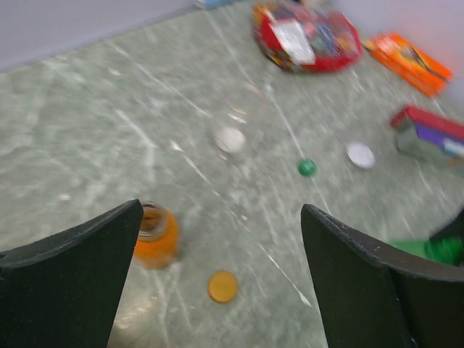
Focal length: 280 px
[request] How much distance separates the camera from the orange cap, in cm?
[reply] I'd estimate 37.1 cm.
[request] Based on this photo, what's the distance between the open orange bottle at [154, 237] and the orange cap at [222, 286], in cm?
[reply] Approximately 13.0 cm.
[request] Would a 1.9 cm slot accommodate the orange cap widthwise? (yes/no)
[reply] no
